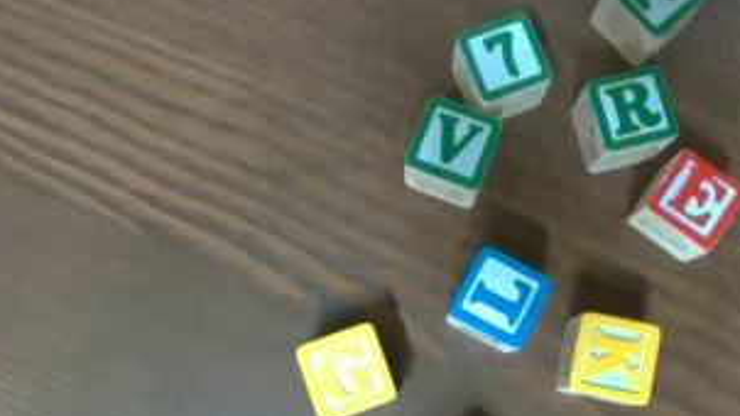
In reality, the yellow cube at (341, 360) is 3.0cm wide.
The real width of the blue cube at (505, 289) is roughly 3.1cm.
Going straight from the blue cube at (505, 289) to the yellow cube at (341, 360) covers 6.6cm.
